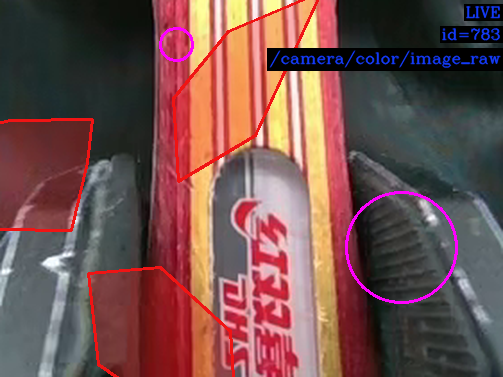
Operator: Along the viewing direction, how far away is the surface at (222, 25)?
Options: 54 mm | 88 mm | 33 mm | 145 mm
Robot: 88 mm
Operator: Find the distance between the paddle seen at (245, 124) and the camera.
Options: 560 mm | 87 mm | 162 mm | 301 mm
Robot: 87 mm
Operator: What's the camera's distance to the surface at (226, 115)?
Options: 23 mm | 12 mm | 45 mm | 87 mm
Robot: 87 mm
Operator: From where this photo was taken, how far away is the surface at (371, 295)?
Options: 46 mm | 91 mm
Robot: 91 mm
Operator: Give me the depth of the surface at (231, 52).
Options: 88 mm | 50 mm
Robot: 88 mm
